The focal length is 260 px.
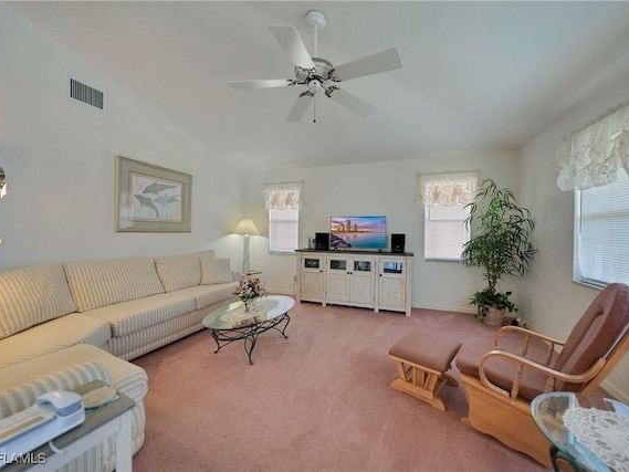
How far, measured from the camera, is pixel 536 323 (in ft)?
10.3

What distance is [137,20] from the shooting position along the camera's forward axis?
230 centimetres

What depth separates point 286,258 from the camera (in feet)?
16.9

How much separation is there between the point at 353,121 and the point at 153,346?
337 cm

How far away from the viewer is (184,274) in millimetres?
3599

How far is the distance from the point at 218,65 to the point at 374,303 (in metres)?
3.60

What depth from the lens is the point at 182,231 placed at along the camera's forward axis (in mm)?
4050

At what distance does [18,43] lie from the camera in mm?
2434

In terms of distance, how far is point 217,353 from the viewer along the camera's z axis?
2702 millimetres

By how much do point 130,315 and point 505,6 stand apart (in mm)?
3756

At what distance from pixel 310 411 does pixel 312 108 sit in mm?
3047

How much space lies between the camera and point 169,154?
12.6 feet

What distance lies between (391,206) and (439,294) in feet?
5.26

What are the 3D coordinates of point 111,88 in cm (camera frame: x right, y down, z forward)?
(-232, -169, 311)

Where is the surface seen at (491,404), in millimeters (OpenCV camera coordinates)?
(1081, 1023, 1562)

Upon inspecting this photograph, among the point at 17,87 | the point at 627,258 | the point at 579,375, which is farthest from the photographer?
the point at 17,87

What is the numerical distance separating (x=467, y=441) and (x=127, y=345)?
281cm

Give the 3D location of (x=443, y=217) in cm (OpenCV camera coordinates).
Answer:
(204, -30, 405)

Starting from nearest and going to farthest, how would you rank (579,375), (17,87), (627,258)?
(579,375) → (627,258) → (17,87)

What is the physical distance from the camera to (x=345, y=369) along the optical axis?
7.82 feet

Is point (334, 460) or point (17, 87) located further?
point (17, 87)

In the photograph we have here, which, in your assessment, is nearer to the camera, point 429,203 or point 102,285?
point 102,285

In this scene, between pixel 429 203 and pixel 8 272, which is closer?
pixel 8 272
